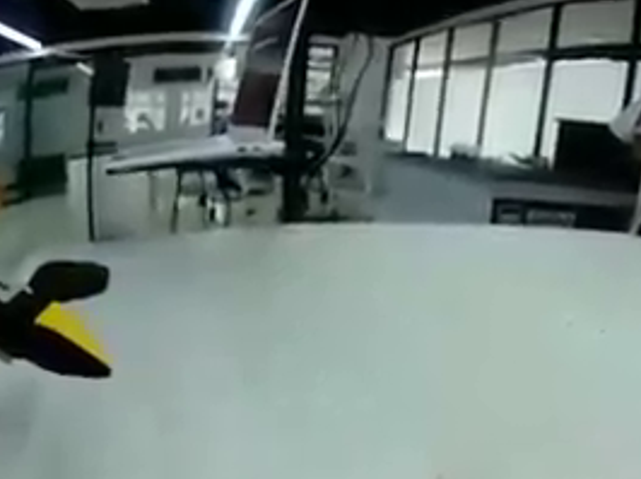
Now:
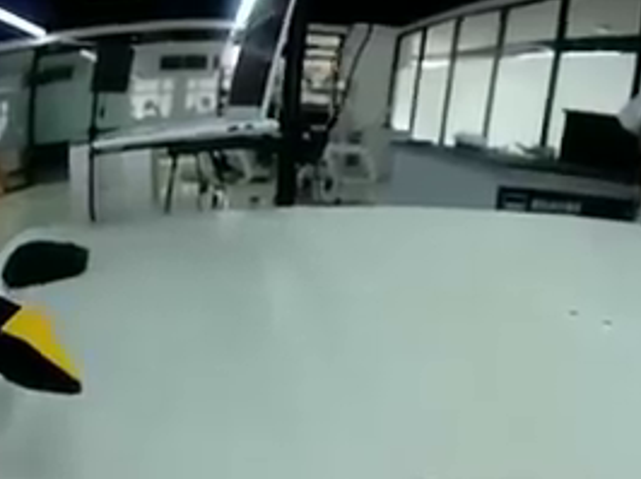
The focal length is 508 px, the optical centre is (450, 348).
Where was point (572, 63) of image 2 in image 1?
[564, 72]
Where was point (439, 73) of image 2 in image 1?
[433, 83]
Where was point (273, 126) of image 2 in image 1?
[279, 146]
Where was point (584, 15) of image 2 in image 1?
[576, 24]
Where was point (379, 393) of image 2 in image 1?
[391, 398]
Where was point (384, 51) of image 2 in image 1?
[377, 62]
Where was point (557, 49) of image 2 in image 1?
[549, 58]
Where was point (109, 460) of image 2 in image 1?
[142, 463]
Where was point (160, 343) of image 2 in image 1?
[180, 353]
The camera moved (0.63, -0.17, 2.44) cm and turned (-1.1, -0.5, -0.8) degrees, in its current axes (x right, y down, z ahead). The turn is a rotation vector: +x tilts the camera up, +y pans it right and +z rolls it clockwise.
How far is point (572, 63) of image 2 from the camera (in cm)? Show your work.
In image 1: (564, 72)
Lens distortion: too large to triangulate
Depth ≈ 382.5 cm
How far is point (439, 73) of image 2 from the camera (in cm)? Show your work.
In image 1: (433, 83)
Lens distortion: too large to triangulate
Depth ≈ 489.3 cm
